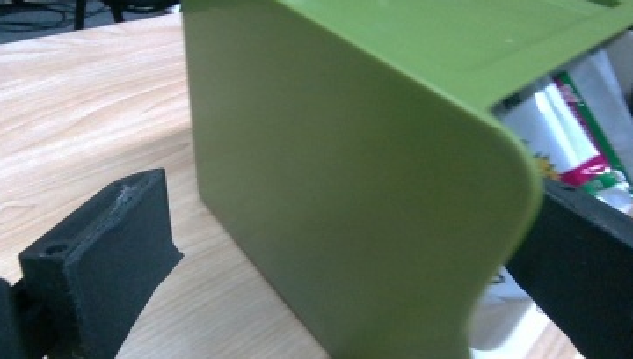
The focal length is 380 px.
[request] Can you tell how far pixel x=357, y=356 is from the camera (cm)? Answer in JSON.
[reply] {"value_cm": 14.2}
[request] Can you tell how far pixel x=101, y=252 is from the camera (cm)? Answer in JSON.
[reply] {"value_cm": 6.6}
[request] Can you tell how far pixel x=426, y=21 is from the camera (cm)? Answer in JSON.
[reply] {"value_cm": 11.3}
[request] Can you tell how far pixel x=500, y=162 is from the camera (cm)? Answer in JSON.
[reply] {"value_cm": 7.1}
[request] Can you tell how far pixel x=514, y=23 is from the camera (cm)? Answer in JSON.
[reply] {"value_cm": 12.0}
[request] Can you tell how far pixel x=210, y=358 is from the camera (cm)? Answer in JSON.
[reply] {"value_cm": 15.5}
